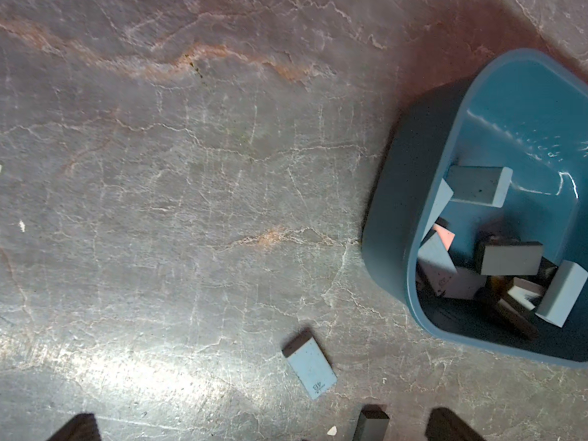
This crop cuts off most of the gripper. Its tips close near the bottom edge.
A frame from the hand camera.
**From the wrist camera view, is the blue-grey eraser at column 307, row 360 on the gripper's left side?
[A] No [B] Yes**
A

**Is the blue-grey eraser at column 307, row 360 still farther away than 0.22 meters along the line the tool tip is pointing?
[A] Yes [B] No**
B

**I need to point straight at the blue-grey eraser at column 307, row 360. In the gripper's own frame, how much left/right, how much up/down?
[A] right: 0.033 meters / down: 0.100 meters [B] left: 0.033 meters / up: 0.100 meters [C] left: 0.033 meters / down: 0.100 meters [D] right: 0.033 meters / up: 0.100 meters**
A

